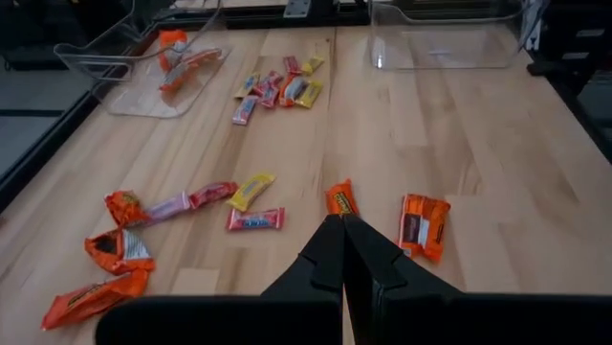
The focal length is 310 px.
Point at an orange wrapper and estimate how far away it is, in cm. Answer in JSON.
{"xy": [424, 210], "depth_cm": 31.0}
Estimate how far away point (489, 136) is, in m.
0.400
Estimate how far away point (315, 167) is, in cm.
38.6
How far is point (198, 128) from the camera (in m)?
0.451
